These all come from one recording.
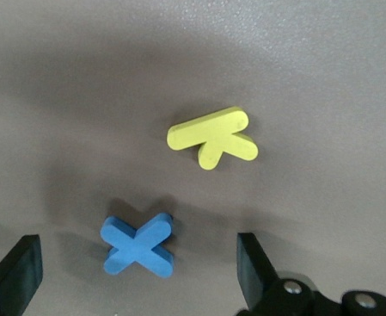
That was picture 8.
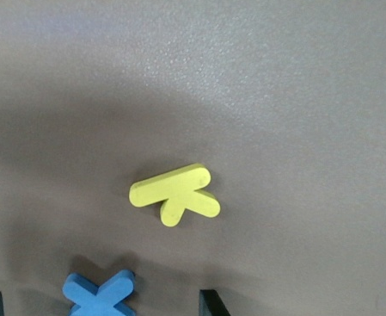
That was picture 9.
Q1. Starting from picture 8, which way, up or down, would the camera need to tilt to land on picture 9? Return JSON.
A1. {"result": "up"}

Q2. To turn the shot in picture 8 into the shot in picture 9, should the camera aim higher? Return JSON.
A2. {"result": "yes"}

